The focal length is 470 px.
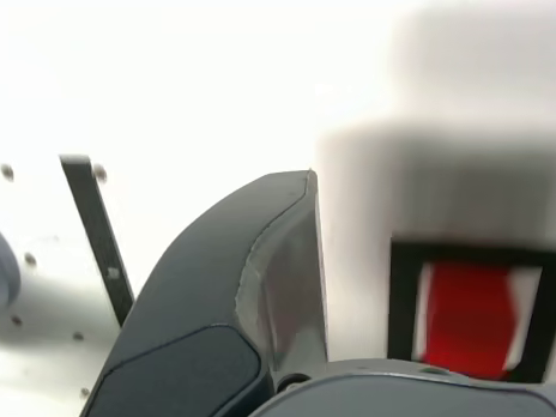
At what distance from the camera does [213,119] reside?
0.243m

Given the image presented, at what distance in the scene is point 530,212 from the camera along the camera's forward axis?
222 millimetres

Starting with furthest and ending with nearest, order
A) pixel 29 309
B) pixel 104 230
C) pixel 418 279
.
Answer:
pixel 29 309, pixel 104 230, pixel 418 279

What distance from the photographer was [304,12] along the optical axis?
0.679ft

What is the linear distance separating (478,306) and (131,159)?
201mm

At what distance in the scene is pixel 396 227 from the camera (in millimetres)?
246

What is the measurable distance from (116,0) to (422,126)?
156 mm

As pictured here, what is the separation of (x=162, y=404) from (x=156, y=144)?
21.0 centimetres

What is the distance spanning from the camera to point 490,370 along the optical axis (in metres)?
0.215

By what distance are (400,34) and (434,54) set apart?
0.017 m

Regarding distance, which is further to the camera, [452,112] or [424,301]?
[424,301]

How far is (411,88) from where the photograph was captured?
0.210 meters

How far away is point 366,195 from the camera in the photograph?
241 mm

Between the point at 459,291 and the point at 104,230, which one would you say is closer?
the point at 459,291

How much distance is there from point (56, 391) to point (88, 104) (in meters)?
0.269

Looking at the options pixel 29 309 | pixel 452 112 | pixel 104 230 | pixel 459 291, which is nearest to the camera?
pixel 452 112

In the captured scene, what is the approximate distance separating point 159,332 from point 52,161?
0.241 m

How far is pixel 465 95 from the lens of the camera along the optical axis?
205 millimetres

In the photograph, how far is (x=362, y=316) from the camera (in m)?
0.281

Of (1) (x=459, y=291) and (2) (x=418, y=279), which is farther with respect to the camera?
(2) (x=418, y=279)

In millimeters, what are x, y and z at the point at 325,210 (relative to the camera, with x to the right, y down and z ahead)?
(26, 1, 252)

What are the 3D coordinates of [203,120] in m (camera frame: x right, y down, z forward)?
(-0.038, -0.045, 0.245)

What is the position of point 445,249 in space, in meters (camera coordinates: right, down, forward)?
(0.090, 0.022, 0.245)
